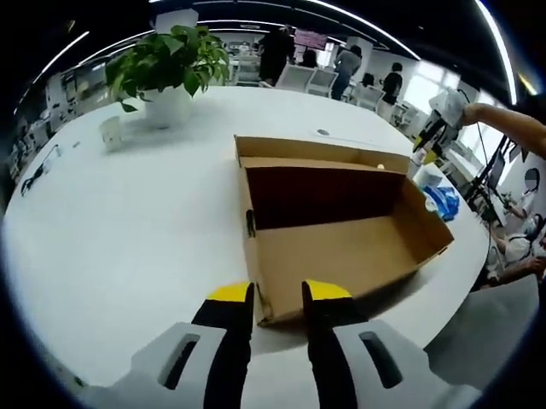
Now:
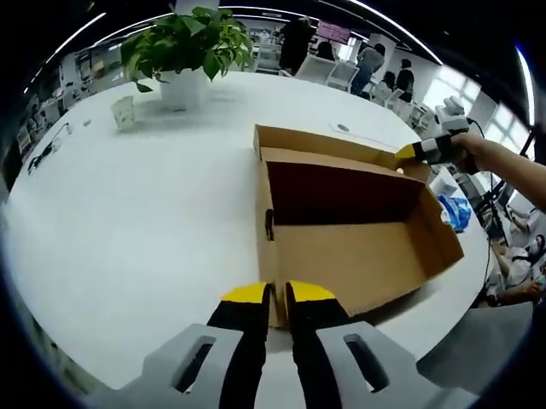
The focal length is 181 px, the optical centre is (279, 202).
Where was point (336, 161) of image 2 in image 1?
[316, 164]
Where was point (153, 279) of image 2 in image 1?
[148, 288]
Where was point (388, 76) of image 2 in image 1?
[367, 77]
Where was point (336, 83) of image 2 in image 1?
[316, 89]
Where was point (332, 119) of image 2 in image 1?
[312, 125]
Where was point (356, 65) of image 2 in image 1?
[334, 69]
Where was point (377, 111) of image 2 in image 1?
[357, 112]
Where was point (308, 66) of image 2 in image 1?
[287, 75]
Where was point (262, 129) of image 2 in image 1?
[240, 140]
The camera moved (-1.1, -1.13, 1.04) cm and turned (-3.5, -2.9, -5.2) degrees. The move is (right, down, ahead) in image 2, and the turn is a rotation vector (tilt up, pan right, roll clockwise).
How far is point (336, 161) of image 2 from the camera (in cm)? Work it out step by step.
Match in image 1: (316, 164)
Lens distortion: small
With the camera's turn undone = (316, 164) rotated by (3.5, 2.9, 5.2) degrees = (330, 156)
Disparity in x = 330 - 336 = -6 px, too small to triangulate
Estimated depth: about 33.2 cm
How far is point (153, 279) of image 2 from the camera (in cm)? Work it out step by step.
Match in image 1: (148, 288)
Lens distortion: too large to triangulate
Estimated depth: about 15.9 cm
